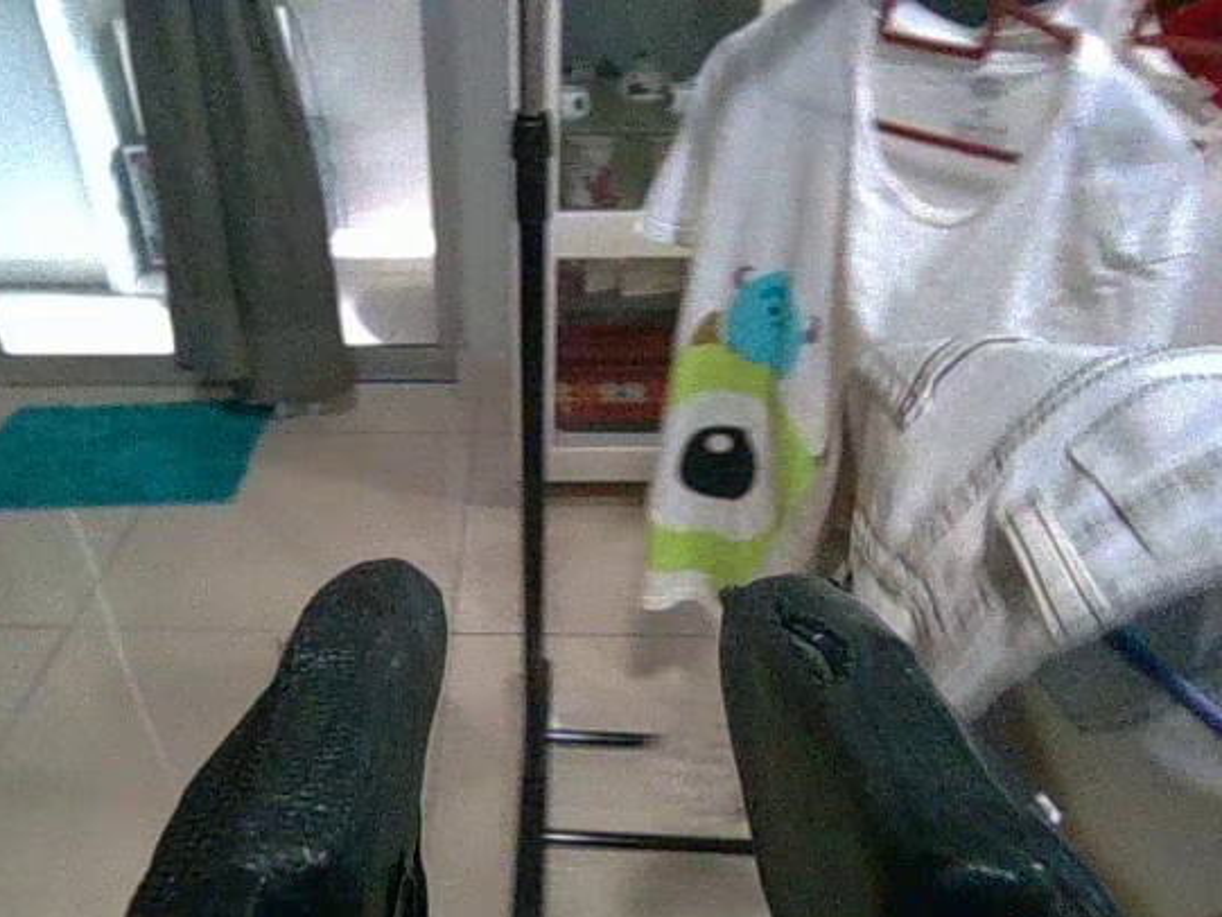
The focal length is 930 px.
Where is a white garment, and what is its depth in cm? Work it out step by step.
Pixel: (863, 242)
Opposite edges: (684, 303), (1175, 306)
Size in pixels = √((1175 − 684)² + (306 − 303)²) = 491 px
Real size ≈ 34.3 cm
Distance from the camera = focal length × real size / size in pixels = 930 × 34.3 / 491 = 65.0 cm
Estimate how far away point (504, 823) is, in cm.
102.0
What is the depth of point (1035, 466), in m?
0.266
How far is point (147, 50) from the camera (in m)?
1.279
